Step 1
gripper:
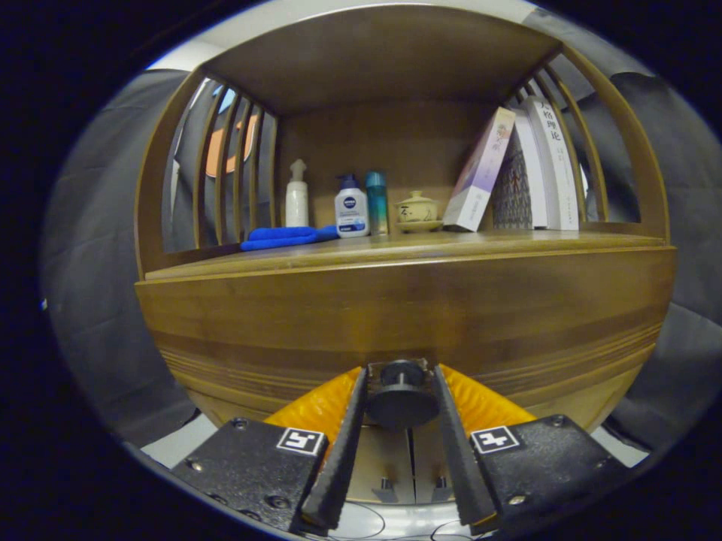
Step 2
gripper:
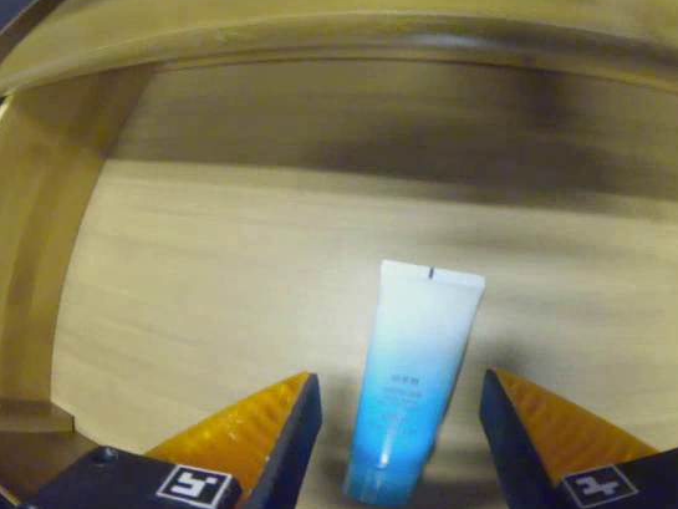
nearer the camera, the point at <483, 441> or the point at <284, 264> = the point at <483, 441>
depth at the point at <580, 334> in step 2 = 15.8 centimeters
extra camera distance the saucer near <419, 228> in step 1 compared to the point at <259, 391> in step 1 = 21.7 centimeters
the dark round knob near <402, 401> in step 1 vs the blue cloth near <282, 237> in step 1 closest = the dark round knob
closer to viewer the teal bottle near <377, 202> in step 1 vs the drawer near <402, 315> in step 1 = the drawer
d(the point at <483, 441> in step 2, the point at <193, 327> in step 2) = 15.5 centimeters
